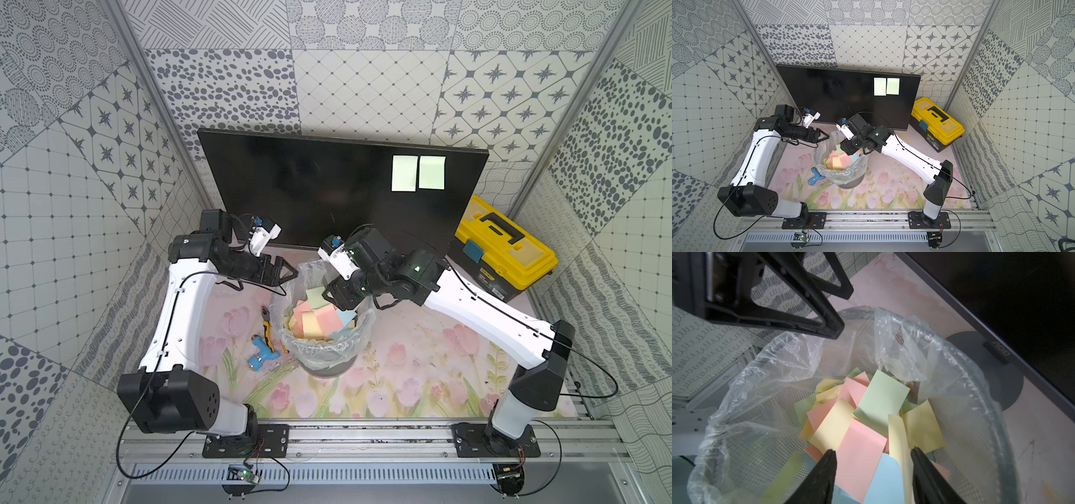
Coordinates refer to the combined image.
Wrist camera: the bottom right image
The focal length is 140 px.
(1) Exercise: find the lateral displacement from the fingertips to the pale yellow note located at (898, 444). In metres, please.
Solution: 0.031 metres to the right
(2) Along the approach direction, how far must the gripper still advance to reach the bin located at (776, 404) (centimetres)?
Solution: approximately 7.0 centimetres
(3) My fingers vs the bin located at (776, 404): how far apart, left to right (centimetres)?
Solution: 11.2 centimetres to the left
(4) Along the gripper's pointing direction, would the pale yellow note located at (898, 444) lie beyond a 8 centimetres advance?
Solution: nope
